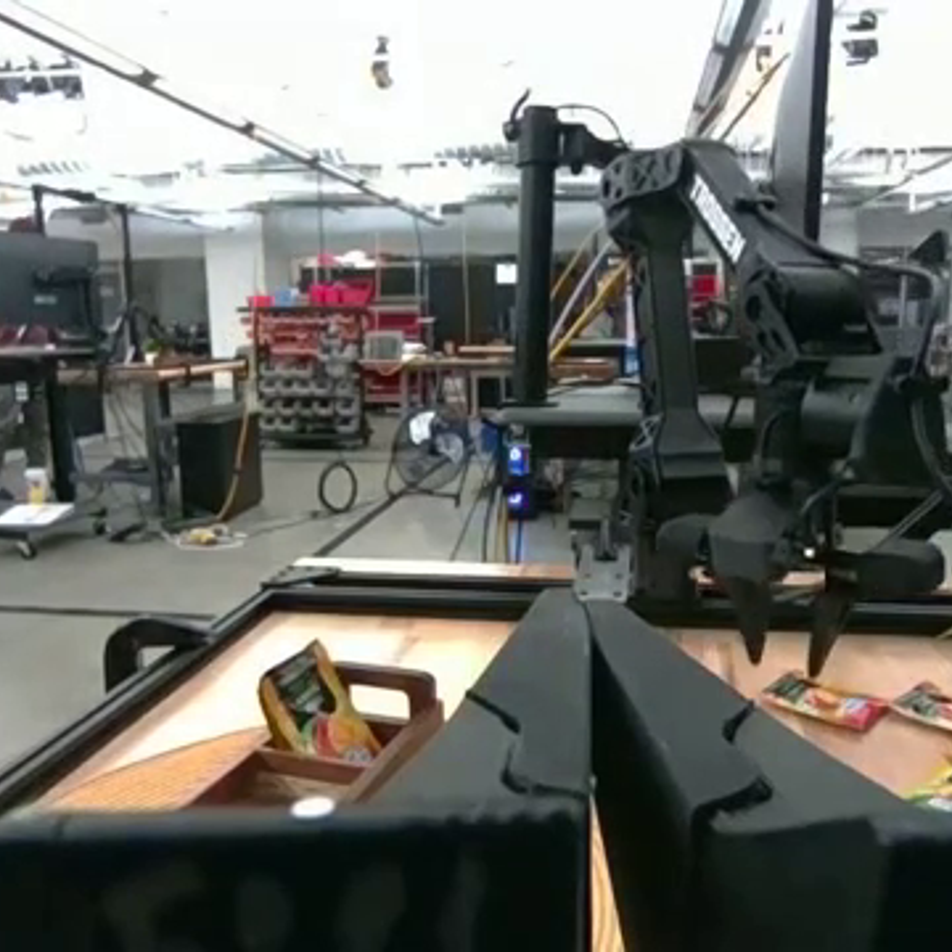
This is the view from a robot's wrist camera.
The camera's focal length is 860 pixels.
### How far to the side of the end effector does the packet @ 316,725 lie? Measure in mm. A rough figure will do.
128 mm left

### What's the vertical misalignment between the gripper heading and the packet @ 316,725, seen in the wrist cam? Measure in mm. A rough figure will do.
247 mm down

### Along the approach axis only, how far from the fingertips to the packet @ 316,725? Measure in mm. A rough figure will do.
324 mm

